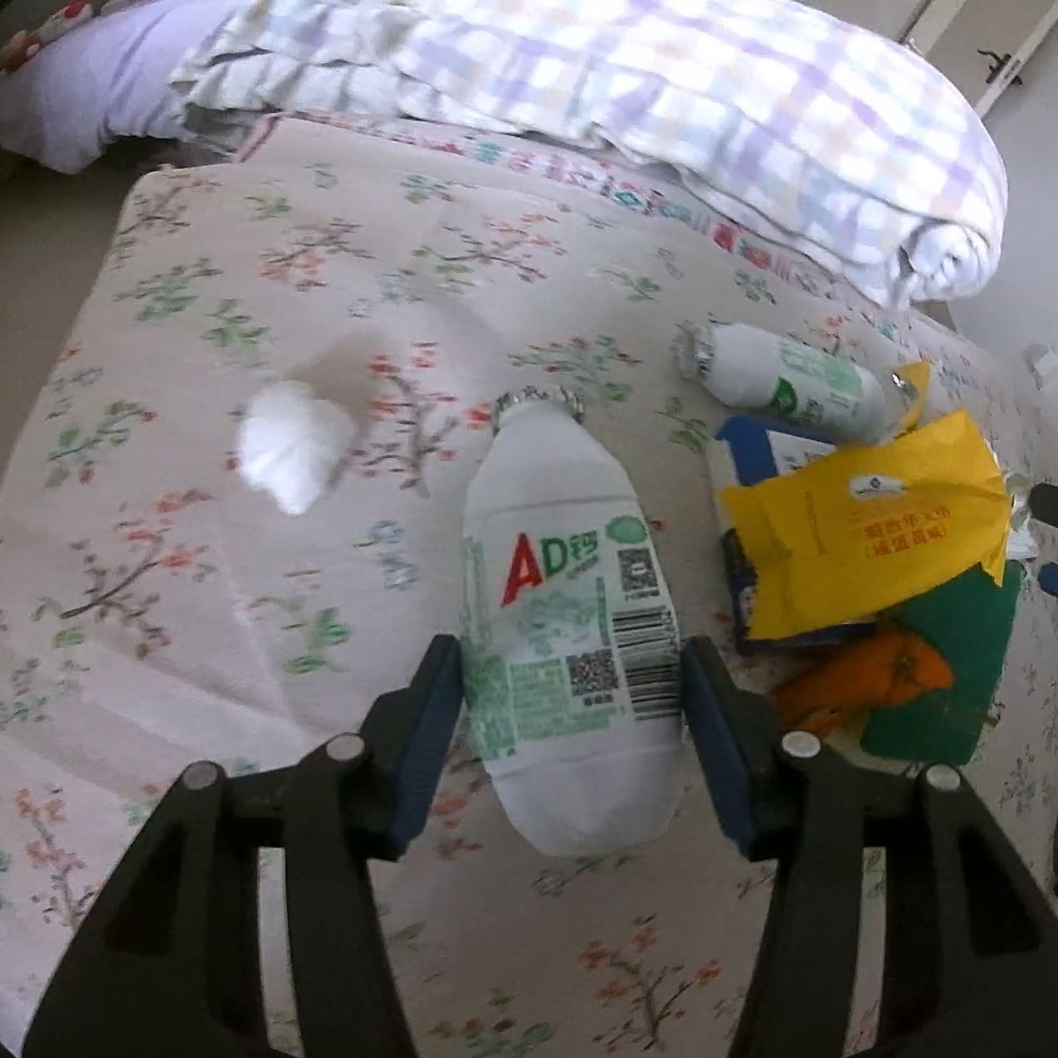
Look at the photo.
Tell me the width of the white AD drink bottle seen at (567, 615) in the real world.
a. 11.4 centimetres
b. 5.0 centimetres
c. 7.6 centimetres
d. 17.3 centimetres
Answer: b
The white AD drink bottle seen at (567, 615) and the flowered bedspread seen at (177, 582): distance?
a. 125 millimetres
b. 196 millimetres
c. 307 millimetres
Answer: a
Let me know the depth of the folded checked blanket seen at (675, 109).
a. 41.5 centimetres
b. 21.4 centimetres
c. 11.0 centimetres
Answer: b
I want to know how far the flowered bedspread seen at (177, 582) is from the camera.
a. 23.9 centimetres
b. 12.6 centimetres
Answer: b
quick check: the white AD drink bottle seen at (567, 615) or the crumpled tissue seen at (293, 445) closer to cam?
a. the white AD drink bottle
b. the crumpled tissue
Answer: a
